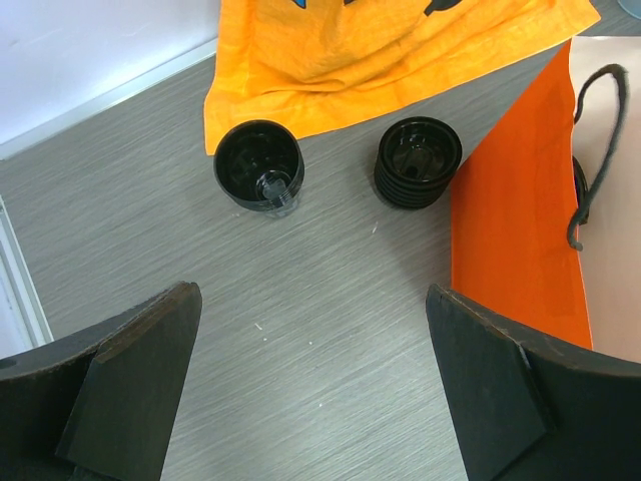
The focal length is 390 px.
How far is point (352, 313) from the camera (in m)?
0.483
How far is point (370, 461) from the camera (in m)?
0.453
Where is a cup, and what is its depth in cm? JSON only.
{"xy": [258, 167], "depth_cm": 46.7}
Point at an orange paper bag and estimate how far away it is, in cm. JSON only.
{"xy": [515, 263], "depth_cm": 29.8}
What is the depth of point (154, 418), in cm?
10.9
